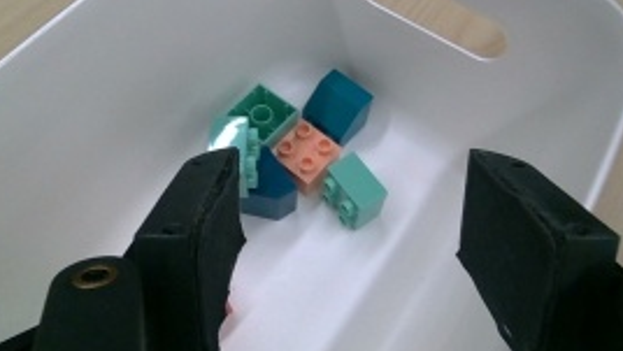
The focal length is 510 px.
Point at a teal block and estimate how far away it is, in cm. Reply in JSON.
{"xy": [354, 194], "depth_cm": 27.3}
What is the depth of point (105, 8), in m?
0.195
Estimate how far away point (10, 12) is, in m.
0.379
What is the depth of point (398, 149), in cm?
32.2
